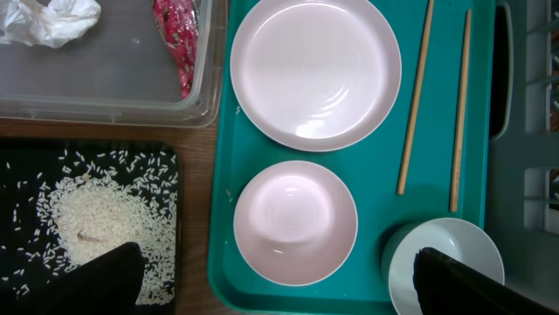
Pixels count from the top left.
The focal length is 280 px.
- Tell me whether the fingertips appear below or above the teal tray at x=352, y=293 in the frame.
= Above.
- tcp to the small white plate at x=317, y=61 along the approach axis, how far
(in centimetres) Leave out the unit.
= 26.7
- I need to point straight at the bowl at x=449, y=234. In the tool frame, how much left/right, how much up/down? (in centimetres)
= 19.0 right; 14.3 down
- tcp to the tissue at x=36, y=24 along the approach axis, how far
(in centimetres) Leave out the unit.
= 22.3
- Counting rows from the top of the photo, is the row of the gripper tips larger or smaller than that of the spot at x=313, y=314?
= Smaller.
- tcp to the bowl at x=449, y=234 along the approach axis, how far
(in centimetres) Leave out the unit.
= 17.5
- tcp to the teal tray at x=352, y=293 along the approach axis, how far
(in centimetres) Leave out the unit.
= 14.9
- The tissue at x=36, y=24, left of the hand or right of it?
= left
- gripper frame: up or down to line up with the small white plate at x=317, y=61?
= up
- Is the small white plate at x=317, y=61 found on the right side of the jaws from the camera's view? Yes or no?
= Yes.
